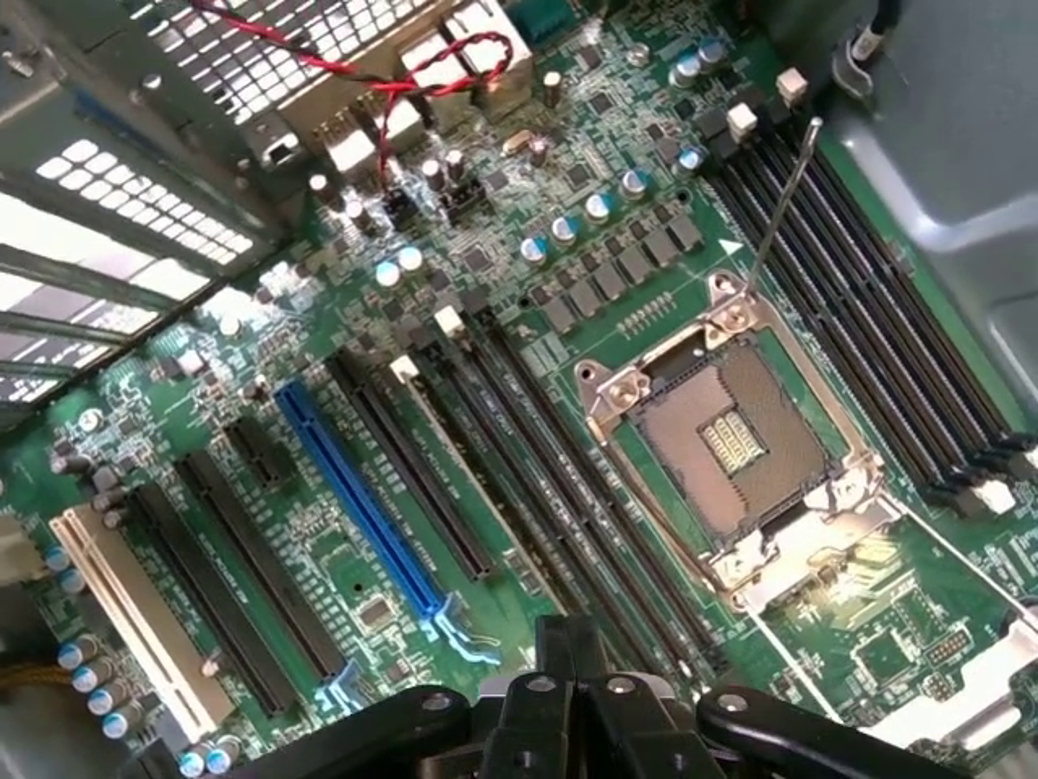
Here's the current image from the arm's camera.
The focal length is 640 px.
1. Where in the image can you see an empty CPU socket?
(740, 445)
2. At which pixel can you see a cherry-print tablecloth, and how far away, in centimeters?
I can't answer that: there isn't a cherry-print tablecloth in the photo.
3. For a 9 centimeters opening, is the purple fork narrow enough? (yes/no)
I don't see a purple fork.
